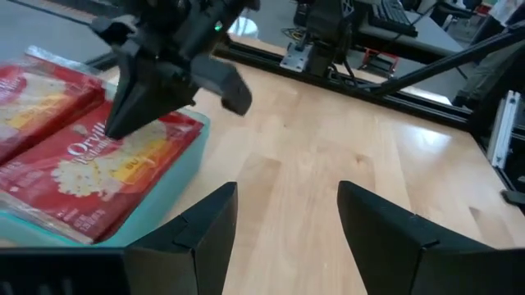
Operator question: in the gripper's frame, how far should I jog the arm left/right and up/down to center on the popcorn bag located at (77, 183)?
Move the gripper 0.165m left and 0.045m down.
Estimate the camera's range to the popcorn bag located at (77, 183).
Somewhere near 0.218m.
